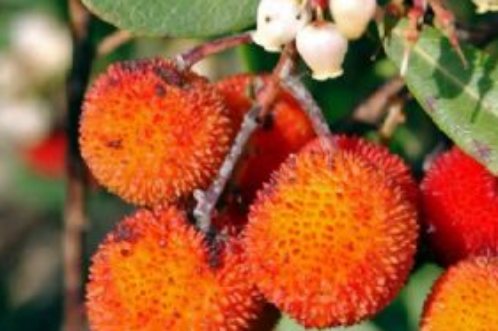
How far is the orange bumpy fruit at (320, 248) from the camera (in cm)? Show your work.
Edge pixels: (321, 144), (321, 329)
Real size: about 2.1 cm
Size in pixels = 329 - 144 = 185 px
Focal length: about 2370 px
Depth = focal length * real size / size in pixels = 2370 * 2.1 / 185 = 26.9 cm
